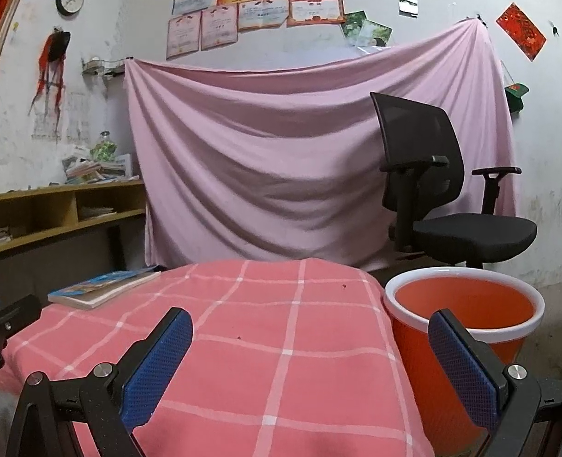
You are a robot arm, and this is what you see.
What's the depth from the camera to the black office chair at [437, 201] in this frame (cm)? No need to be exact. 106cm
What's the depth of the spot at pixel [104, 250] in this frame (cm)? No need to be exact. 134cm
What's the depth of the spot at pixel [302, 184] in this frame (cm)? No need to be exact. 117cm
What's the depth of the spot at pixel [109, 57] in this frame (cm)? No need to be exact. 125cm
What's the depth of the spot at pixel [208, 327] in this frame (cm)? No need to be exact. 30cm
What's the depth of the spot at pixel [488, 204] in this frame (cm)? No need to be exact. 93cm
